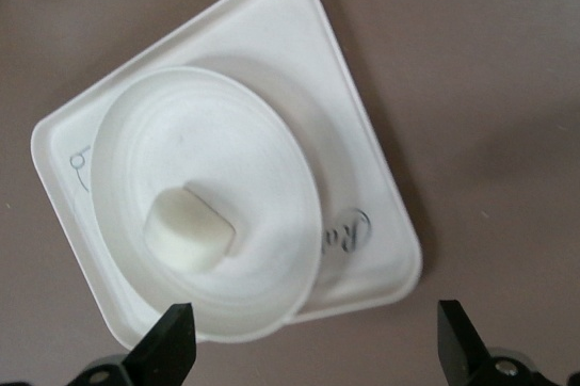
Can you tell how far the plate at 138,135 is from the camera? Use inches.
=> The depth is 12.9 inches.
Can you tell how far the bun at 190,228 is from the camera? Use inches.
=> The depth is 12.1 inches.
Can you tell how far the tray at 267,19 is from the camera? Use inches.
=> The depth is 10.5 inches.
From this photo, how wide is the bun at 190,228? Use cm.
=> Somewhere near 6.6 centimeters.
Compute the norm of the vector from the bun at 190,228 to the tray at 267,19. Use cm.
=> Straight line: 16.2 centimeters.
